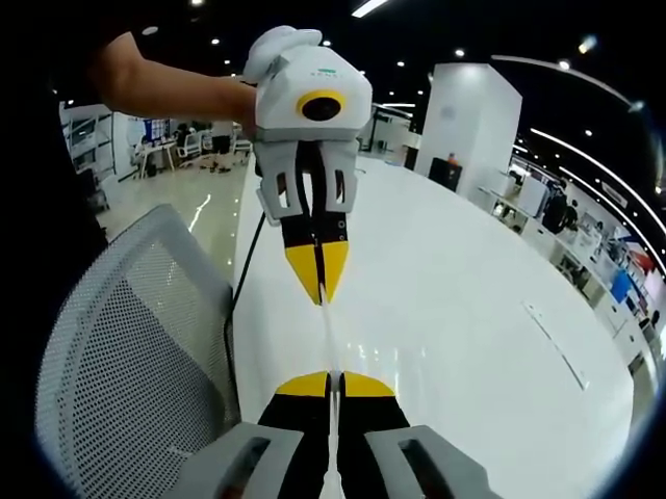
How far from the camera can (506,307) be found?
0.36m

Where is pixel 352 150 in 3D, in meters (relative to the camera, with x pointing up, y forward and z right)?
(0.089, 0.151, 0.014)

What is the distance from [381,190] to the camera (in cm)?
86.1

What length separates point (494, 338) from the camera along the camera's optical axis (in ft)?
0.97

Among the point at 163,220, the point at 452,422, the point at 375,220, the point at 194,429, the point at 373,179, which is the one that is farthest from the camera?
the point at 373,179

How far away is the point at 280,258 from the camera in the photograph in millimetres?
392

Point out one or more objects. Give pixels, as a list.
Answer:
- bag (330, 334)

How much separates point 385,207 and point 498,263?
410 millimetres

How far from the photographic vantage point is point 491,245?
0.62 meters

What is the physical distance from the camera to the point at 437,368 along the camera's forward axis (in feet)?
0.81

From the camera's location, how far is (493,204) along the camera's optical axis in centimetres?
222.4

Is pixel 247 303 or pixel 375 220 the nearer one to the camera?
pixel 247 303

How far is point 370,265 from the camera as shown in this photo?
0.41 metres

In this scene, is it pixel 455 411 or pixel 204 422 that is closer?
pixel 204 422

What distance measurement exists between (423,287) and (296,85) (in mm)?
374

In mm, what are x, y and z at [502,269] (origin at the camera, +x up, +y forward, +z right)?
(-8, 497, 482)

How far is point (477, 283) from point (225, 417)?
1.706ft

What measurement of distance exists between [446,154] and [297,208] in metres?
2.99
